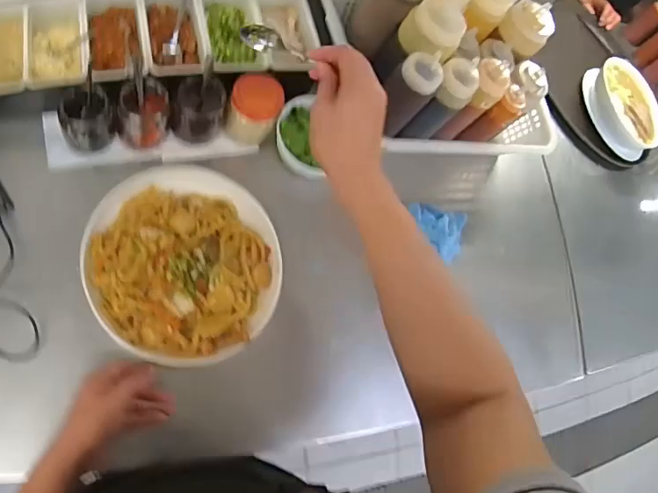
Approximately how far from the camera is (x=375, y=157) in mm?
475

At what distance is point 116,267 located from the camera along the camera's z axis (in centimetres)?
56.4

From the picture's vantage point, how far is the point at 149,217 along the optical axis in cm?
61.2

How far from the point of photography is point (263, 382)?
2.675ft

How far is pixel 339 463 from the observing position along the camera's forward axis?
1.496 m

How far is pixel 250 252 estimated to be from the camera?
63.8 centimetres

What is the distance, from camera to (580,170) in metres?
1.013

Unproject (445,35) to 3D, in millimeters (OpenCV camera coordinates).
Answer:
(158, -254, 623)

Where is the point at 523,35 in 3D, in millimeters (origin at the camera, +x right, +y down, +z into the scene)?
(301, -298, 708)

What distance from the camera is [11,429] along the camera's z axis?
1.776 feet

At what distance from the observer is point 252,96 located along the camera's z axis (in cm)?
64.1

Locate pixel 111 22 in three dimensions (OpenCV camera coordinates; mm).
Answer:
(-257, -294, 609)
